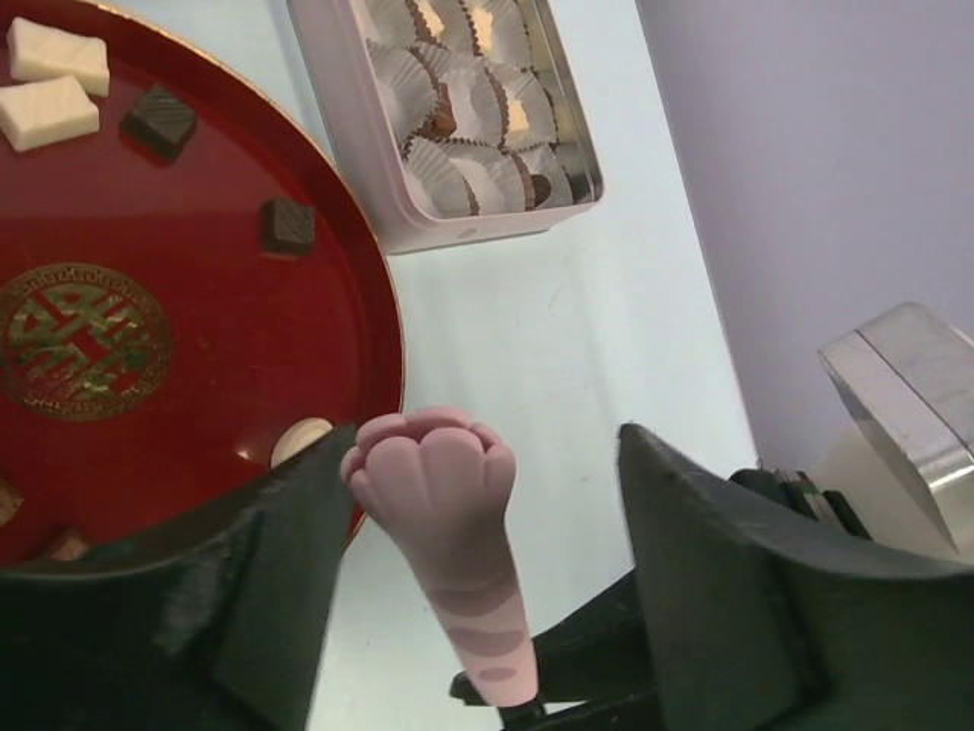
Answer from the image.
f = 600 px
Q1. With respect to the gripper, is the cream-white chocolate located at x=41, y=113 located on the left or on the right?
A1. left

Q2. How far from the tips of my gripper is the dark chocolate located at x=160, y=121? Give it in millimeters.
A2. about 246 millimeters

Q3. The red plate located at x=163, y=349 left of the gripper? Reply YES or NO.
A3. YES

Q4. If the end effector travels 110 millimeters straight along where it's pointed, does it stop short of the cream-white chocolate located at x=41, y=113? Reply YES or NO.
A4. YES

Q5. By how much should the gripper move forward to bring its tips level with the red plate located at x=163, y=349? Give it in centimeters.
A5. about 10.4 centimeters

